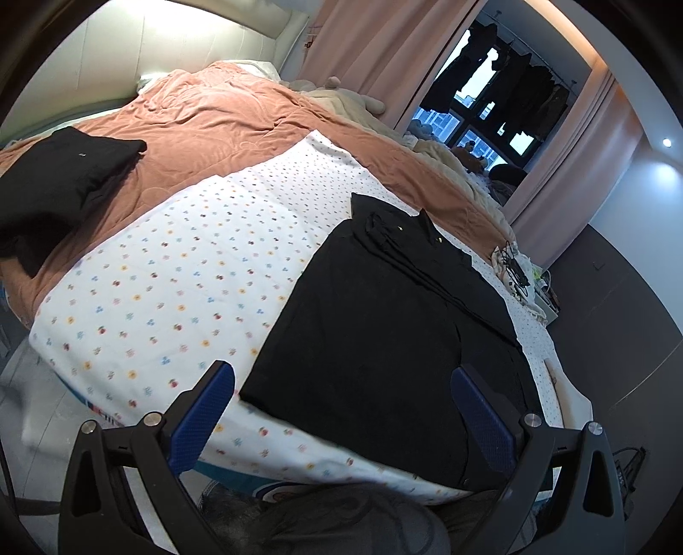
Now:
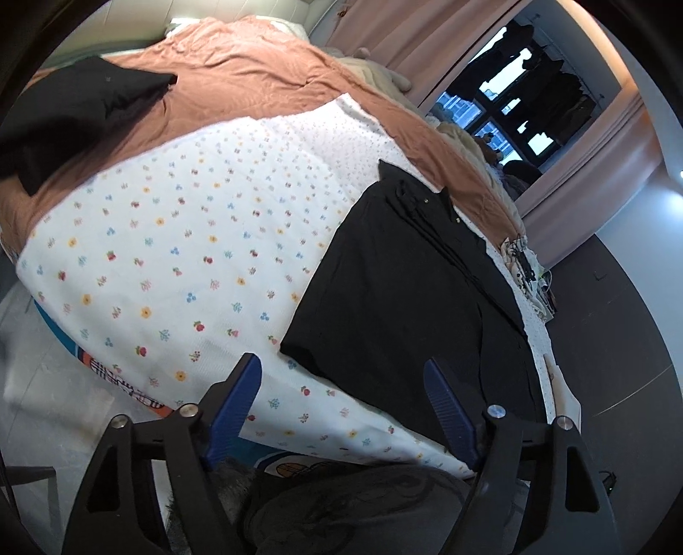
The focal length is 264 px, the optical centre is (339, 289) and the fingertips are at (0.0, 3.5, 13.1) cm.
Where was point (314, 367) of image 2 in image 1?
[271, 412]
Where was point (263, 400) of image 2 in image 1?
[228, 439]
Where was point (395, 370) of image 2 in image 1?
[351, 409]
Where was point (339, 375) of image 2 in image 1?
[296, 417]
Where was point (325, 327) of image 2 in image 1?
[277, 377]
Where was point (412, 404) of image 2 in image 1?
[374, 437]
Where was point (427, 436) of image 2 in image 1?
[393, 466]
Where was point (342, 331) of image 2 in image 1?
[294, 379]
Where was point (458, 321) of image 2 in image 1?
[428, 350]
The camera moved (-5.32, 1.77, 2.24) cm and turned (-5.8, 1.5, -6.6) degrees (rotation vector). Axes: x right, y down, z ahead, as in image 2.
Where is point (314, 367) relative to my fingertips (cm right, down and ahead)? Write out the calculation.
Same point in image 1: (271, 412)
Lens distortion: too large to triangulate
Depth by eye ≈ 17.4 cm
Right of the camera ≈ -1.7 cm
Down from the camera ≈ 5.3 cm
Offset = (right, down, depth) − fingertips = (-1.7, 5.3, 17.4) − (0.0, 3.5, 13.1) = (-1.7, 1.8, 4.3) cm
Would closing now pinch that exact spot? no
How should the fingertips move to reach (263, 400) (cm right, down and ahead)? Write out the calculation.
Same point in image 1: (228, 439)
Lens distortion: too large to triangulate
Depth by eye ≈ 15.2 cm
Right of the camera ≈ -4.8 cm
Down from the camera ≈ 7.0 cm
Offset = (right, down, depth) − fingertips = (-4.8, 7.0, 15.2) − (0.0, 3.5, 13.1) = (-4.8, 3.5, 2.1) cm
Would closing now pinch that exact spot? no
